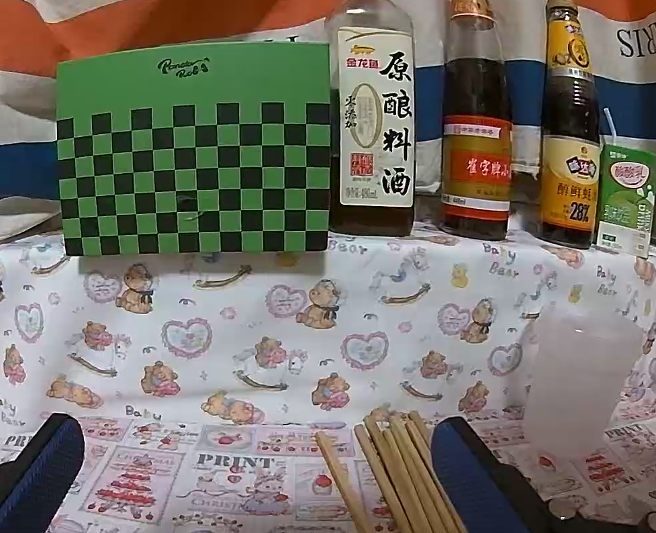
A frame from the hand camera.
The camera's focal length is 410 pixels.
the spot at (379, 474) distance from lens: 10.0 inches
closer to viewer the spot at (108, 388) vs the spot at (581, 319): the spot at (108, 388)
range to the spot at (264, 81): 8.9 inches
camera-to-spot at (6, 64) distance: 9.0 inches
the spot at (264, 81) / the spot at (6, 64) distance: 8.8 inches
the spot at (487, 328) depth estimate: 12.6 inches
